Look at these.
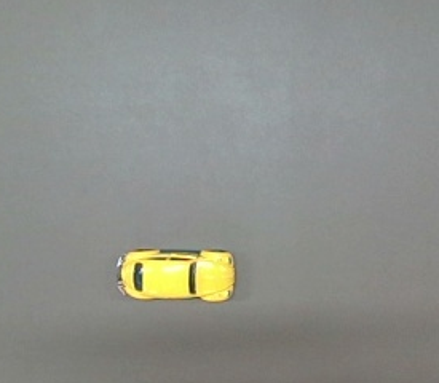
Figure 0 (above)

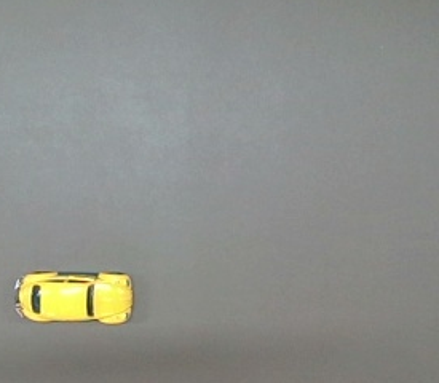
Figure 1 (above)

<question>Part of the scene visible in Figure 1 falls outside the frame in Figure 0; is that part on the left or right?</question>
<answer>Right.</answer>
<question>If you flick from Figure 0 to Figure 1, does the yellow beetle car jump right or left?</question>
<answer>Left.</answer>
